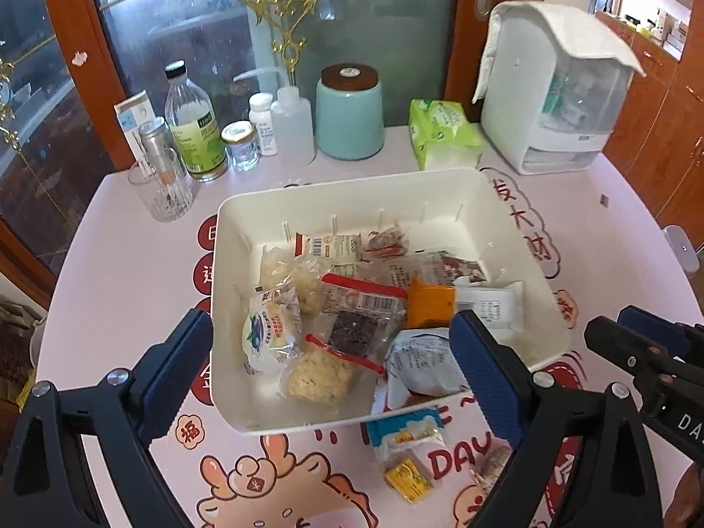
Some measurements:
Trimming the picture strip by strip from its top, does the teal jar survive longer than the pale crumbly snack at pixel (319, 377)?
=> no
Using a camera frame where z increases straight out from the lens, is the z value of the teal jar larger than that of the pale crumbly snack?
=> yes
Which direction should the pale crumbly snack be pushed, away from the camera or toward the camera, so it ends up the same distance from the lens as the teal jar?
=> away from the camera
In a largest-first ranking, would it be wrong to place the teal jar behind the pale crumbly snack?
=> yes
